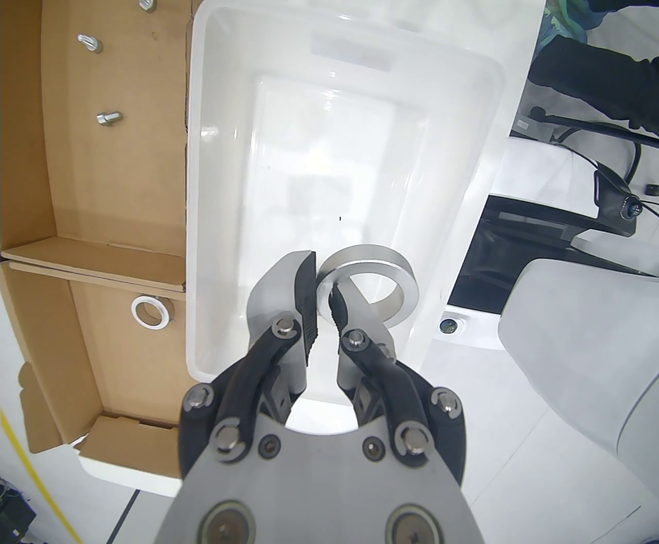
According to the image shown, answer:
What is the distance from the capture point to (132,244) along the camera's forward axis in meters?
0.290

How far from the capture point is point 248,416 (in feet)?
0.211

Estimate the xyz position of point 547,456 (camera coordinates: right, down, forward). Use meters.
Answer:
(1.545, 1.231, 1.517)

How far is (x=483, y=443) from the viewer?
141.7cm

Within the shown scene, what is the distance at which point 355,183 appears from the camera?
259 millimetres

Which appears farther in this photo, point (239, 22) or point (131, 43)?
point (131, 43)

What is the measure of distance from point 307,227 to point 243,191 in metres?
0.079

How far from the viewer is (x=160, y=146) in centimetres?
24.9

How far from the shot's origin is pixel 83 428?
36.6 cm

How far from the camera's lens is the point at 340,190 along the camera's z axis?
0.861ft

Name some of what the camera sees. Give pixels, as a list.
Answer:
- clear plastic tray (190,205)
- white ring (150,312)
- metal ring (404,293)

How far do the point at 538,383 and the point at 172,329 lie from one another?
0.477 m

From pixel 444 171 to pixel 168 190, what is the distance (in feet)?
0.977

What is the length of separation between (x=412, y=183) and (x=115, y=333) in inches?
17.09

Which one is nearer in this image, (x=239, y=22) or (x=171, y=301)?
(x=239, y=22)

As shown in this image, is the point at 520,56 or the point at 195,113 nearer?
the point at 195,113

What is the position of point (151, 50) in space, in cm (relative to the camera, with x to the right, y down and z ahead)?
(-16.3, -21.5, 21.5)

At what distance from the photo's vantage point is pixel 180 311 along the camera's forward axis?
0.317 metres
